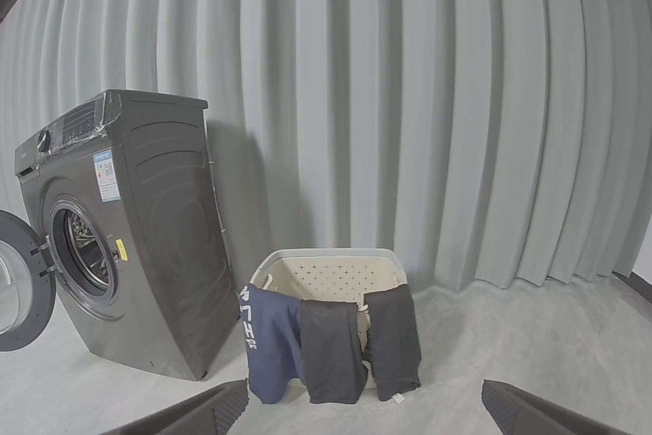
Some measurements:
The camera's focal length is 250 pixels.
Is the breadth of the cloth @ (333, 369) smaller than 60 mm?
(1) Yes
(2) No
2
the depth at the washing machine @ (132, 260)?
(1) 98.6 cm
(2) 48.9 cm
2
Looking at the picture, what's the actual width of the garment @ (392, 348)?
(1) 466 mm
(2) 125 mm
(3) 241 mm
2
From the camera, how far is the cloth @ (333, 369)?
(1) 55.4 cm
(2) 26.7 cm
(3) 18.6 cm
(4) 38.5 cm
1
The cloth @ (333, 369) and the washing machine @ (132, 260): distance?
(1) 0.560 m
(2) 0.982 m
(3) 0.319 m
1
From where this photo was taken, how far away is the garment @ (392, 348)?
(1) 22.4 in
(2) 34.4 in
1
